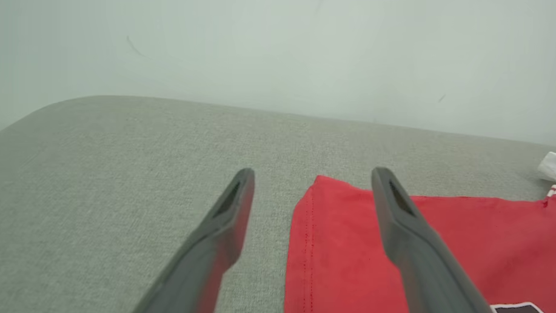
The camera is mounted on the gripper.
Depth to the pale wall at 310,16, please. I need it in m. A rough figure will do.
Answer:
Depth: 0.45 meters.
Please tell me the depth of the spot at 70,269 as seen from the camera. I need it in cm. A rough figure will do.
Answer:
The camera is 19 centimeters from the spot at 70,269.
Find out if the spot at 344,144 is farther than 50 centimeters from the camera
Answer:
Nope.
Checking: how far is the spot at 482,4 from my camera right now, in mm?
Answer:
It's 416 millimeters away.
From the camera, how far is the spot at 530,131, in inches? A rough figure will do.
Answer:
The camera is 21 inches from the spot at 530,131.
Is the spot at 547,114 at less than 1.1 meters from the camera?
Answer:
Yep.
